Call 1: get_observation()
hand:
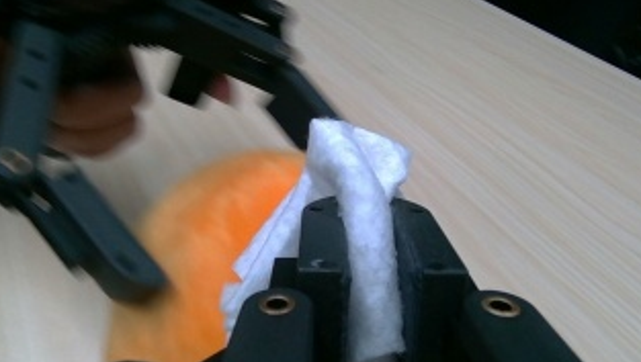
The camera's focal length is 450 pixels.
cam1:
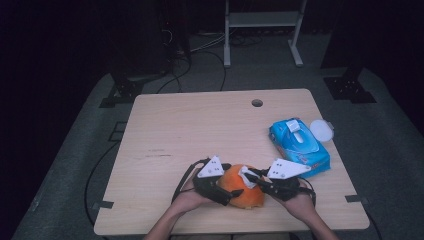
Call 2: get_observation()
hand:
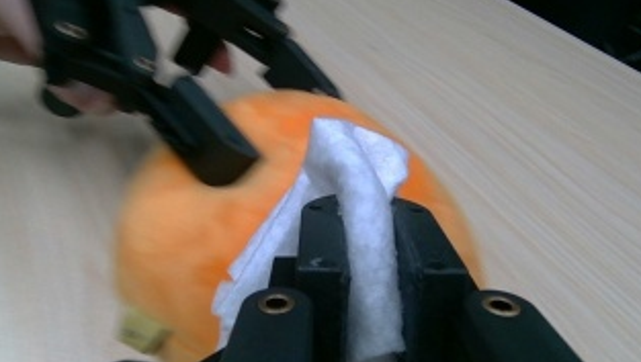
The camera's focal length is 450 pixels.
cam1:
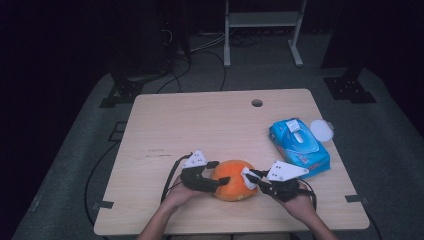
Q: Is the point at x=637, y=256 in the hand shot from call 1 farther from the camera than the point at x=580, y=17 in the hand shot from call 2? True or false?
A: False
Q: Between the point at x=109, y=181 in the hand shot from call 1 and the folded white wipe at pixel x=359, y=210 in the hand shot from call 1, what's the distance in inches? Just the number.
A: 9.2
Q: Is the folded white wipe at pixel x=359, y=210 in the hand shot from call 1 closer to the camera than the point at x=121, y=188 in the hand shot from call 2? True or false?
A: True
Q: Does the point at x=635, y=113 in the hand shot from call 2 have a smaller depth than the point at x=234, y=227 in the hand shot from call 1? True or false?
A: False
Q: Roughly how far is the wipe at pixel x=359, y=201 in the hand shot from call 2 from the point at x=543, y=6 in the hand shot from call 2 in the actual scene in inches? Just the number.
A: 63.2
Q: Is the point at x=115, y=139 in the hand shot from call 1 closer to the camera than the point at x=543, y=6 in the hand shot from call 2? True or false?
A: True
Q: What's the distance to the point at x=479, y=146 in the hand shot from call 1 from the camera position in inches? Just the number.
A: 13.6
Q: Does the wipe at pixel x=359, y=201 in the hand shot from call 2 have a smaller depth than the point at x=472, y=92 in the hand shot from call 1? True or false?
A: True
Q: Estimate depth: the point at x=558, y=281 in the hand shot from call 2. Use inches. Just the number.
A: 9.4
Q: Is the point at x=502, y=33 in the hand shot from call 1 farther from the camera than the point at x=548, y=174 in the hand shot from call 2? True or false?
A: True
